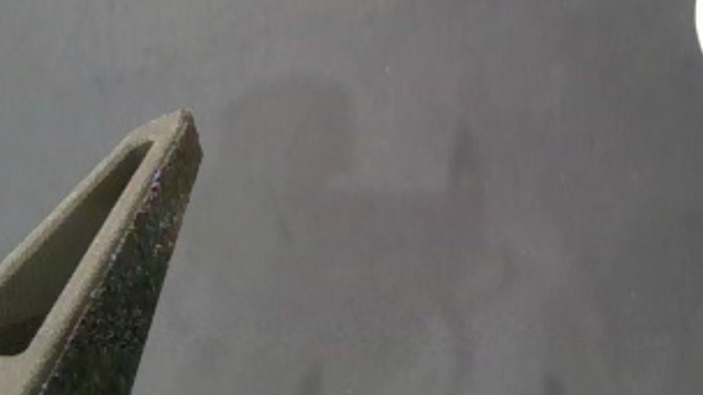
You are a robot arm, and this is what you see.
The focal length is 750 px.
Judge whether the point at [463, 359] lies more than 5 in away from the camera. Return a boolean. true
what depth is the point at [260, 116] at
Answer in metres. 0.364 m
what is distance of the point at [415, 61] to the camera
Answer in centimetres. 36.8 cm
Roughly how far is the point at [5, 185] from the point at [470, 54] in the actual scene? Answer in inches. 8.9 in
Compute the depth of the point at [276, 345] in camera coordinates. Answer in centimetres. 33.3 cm
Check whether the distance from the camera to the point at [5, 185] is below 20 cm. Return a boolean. false
